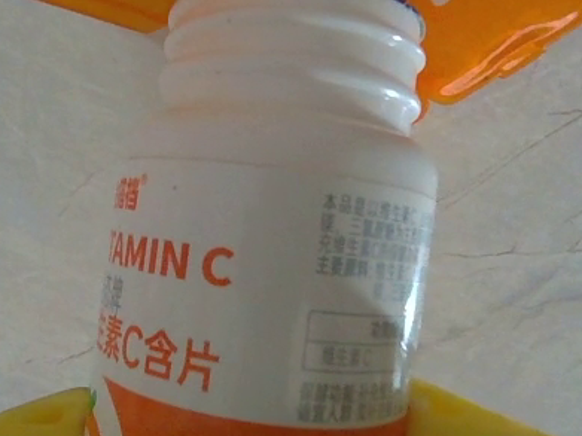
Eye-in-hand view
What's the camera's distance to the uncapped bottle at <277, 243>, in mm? 68 millimetres
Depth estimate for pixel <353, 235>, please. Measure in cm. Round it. 7 centimetres
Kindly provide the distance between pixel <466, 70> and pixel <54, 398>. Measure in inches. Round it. 3 inches
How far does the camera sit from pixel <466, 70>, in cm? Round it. 10 centimetres
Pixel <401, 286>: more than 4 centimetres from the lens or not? yes
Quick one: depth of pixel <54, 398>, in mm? 81 millimetres
